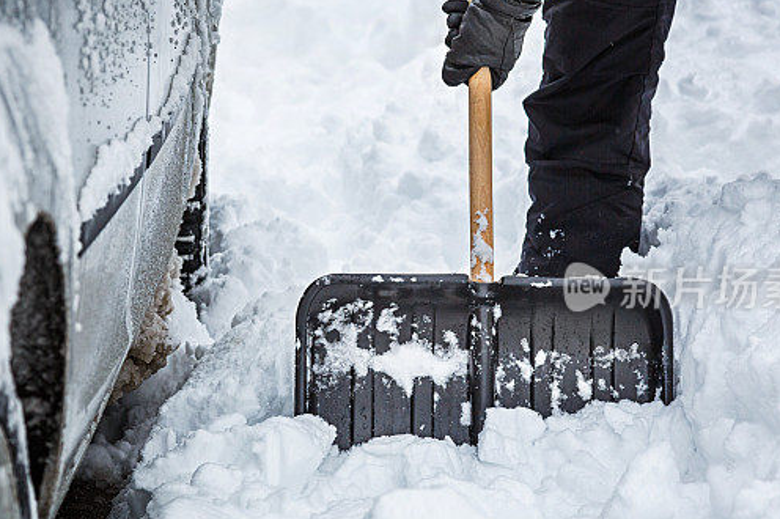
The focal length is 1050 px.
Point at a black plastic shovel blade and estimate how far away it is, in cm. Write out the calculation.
Pixel: (472, 351)
Endpoints: (296, 360), (670, 338)
Size in the image = sqrt((670 - 296)**2 + (360 - 338)**2) = 375 px
Actual size ~ 43.2 cm
Distance = focal length * actual size / size in the image = 1050 * 43.2 / 375 = 121.0 cm
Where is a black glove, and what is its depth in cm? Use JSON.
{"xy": [489, 24], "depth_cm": 134.4}
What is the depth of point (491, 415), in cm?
115.6
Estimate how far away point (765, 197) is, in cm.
125.4
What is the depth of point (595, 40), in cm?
144.0
